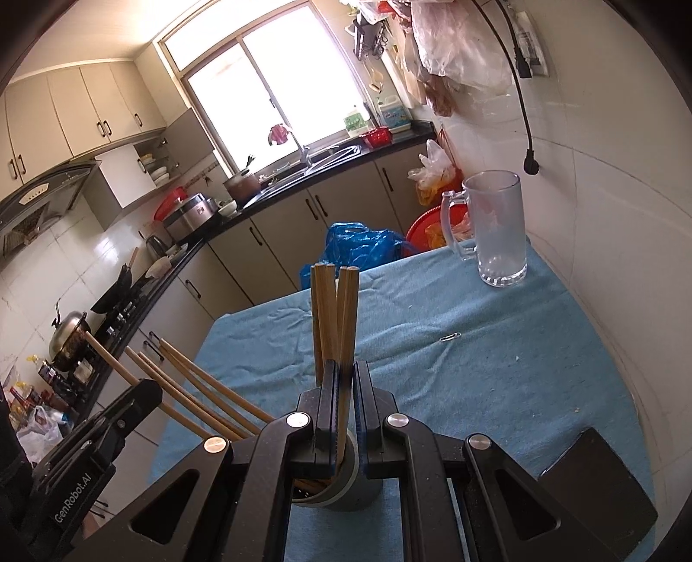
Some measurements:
Input: Please determine how far apart the spot at pixel (x=539, y=404) and the blue cloth at (x=476, y=368) are. Report lengths in cm. Digits only.
Output: 8.9
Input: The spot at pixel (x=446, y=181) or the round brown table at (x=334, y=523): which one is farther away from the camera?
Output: No round brown table visible
